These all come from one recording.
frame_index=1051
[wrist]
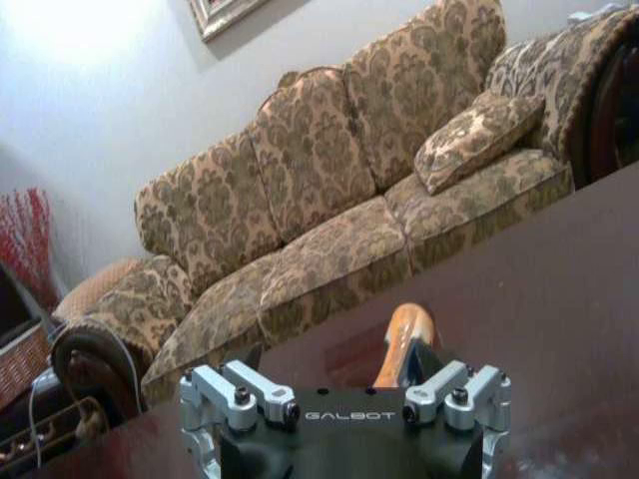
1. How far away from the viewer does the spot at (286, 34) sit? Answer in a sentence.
The spot at (286, 34) appears at a camera distance of 1.8 m.
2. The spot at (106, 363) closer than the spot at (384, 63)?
Yep
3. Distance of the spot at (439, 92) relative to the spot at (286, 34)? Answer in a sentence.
A string stretched from the spot at (286, 34) to the spot at (439, 92) would measure 0.9 m.
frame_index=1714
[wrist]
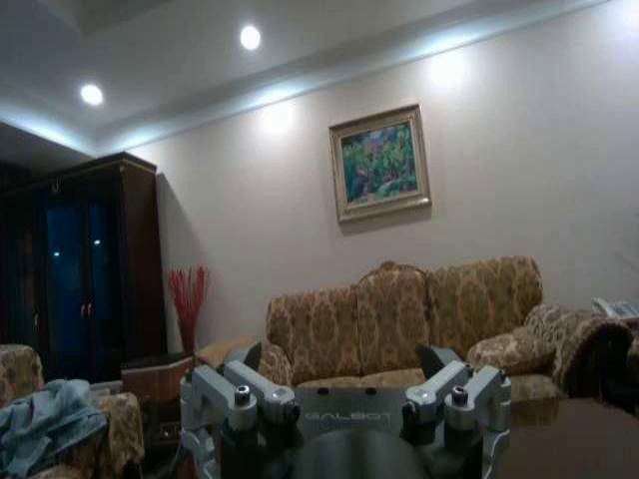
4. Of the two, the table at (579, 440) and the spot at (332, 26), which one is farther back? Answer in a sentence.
From the camera's viewpoint, the farther of the table at (579, 440) and the spot at (332, 26) is the spot at (332, 26).
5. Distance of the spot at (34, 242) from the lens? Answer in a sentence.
The estimated depth of the spot at (34, 242) from the camera is 3.1 m.
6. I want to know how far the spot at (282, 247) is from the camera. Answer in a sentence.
The spot at (282, 247) lies at roughly 3.0 m from the camera.
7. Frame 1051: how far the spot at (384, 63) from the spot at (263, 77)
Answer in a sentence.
As the crow flies, the spot at (384, 63) to the spot at (263, 77) is 0.7 m.
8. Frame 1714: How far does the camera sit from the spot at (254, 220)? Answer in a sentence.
The photo places the spot at (254, 220) at a depth of 3.1 m.
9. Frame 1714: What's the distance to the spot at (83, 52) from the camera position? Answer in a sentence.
Seen from the camera, the spot at (83, 52) lies at a depth of 2.5 m.
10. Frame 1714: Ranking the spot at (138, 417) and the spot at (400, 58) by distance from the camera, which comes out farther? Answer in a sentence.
In terms of distance to the camera, between the spot at (138, 417) and the spot at (400, 58) the larger belongs to the spot at (400, 58).
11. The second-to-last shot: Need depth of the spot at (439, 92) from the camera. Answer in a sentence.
The spot at (439, 92) has a depth from the camera of 1.5 m.
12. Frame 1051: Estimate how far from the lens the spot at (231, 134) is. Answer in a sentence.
The distance from the camera to the spot at (231, 134) comes out to 2.0 m.
